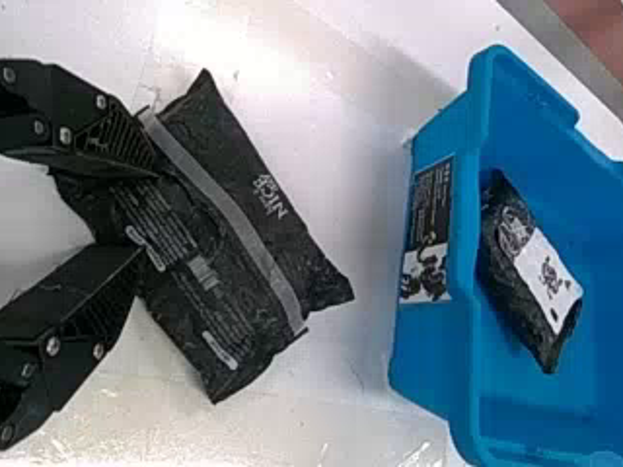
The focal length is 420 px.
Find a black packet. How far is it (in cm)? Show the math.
Location: (534, 290)
Edge pixels: (489, 296), (555, 251)
Span in the image = √((555 − 489)² + (296 − 251)²) = 80 px
True span ≈ 6.5 cm
Depth = focal length × true span / span in the image = 420 × 6.5 / 80 = 34.1 cm
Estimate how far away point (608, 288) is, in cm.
41.6
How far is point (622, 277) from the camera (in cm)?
40.9
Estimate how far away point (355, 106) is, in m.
0.294
